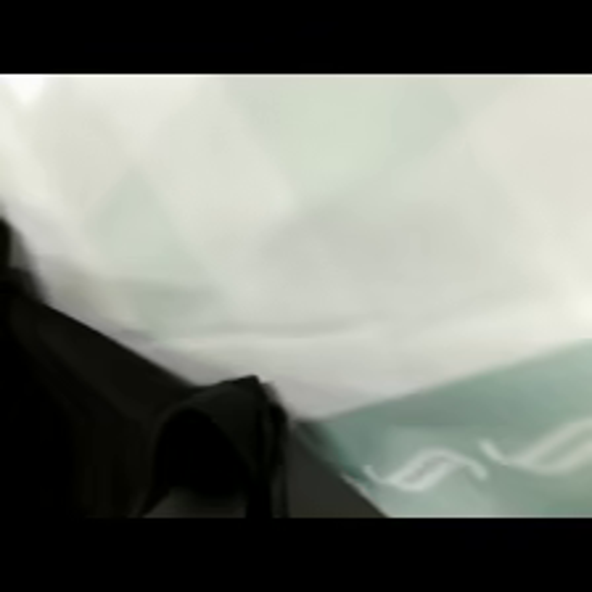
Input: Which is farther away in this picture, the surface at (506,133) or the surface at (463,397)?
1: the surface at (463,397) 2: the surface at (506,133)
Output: 1
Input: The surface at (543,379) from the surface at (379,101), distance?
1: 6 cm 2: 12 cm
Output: 1
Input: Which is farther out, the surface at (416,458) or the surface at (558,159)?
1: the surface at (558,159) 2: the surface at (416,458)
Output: 2
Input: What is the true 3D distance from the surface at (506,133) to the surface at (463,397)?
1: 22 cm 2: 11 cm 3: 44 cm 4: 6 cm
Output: 4
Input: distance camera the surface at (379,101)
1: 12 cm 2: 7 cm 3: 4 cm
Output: 1
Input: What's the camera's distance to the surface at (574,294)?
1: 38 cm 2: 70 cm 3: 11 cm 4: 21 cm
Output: 3
